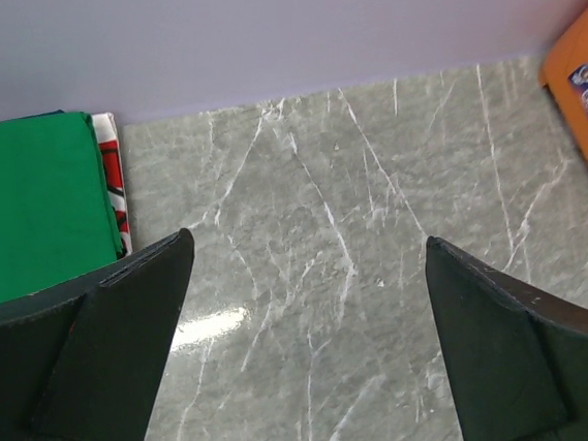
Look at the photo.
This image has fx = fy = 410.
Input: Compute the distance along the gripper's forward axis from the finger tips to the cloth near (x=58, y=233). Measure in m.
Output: ~0.139 m
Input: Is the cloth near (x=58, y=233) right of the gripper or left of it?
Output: left
